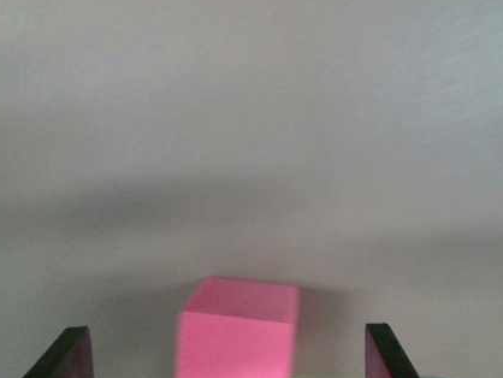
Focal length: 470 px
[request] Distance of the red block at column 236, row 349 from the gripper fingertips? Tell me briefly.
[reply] approx 87 mm
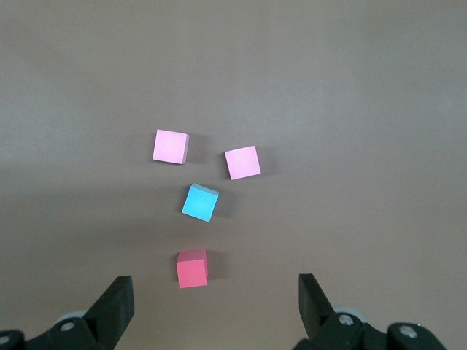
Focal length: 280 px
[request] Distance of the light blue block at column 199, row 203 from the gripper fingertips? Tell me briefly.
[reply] approx 426 mm
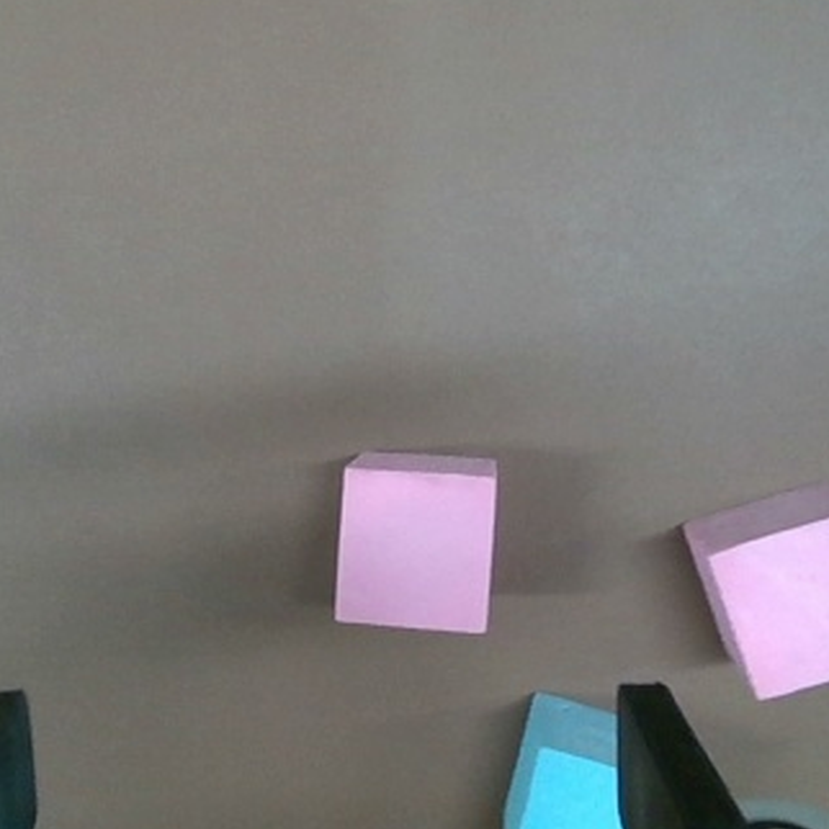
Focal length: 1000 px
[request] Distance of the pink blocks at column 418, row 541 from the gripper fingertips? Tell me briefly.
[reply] approx 227 mm
